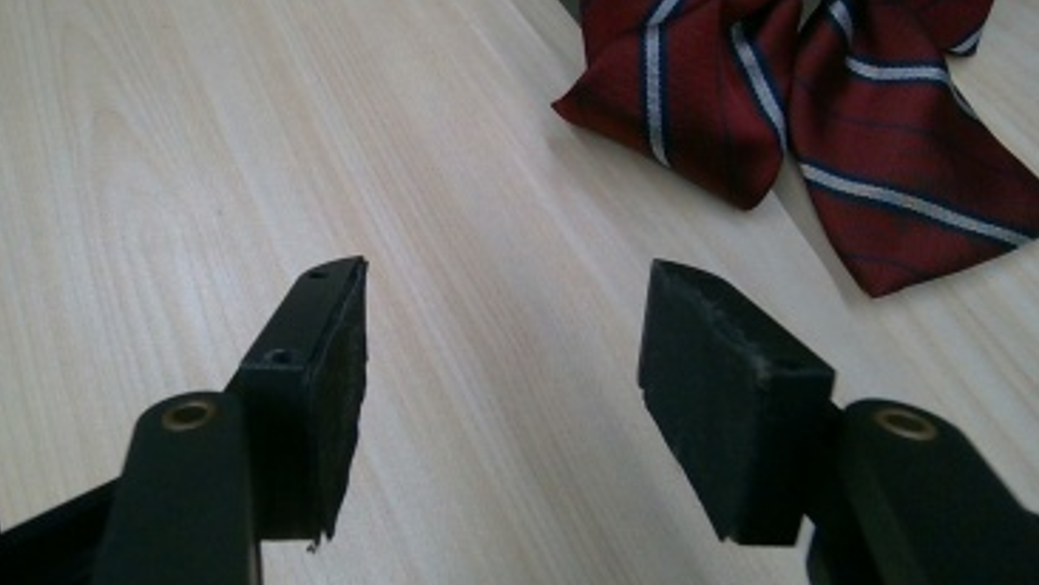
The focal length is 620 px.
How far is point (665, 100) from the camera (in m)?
0.167
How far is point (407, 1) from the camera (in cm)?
21.9
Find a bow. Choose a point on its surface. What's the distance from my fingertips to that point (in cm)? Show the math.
Where the fingertips would meet: pixel (493, 294), depth ≈ 11.2 cm
Bow: pixel (719, 83), depth ≈ 16.6 cm
Ahead = object depth − fingertip depth = 16.6 − 11.2 = 5.4 cm
Right of the fingertips ≈ 6.5 cm
Down from the fingertips ≈ -5.4 cm
Distance = √(ahead² + right² + down²) = √(5.4² + 6.5² + (-5.4)²) = 10.0 cm
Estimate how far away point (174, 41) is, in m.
0.226
